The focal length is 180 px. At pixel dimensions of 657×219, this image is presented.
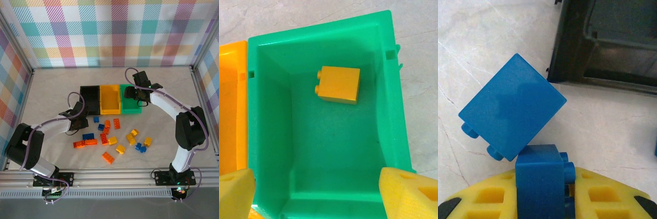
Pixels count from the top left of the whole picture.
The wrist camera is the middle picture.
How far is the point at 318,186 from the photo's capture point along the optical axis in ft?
0.664

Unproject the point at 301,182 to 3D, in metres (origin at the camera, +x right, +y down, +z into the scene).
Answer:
(-0.032, 0.085, 0.205)

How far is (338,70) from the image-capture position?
0.181 meters

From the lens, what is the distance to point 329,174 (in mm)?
202

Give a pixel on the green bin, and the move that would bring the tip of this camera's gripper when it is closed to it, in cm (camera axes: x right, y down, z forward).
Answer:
(270, 137), offset (-4.7, -1.0, 6.9)

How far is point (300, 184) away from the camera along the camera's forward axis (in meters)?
0.205

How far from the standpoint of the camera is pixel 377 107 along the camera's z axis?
0.633 ft

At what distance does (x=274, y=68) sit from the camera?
0.180m

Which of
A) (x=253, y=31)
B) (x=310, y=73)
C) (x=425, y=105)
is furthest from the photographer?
(x=253, y=31)

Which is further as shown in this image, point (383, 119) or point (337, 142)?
point (337, 142)

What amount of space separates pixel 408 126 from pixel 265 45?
6.43 inches

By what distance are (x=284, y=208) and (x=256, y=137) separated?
0.260ft

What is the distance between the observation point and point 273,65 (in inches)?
7.01

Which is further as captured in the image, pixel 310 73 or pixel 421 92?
pixel 310 73

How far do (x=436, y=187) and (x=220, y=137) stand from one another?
246 mm

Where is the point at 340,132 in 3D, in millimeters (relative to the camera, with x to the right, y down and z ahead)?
(13, 26, 206)

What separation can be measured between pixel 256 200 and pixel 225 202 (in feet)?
0.267

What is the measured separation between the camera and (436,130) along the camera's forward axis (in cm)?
19.1
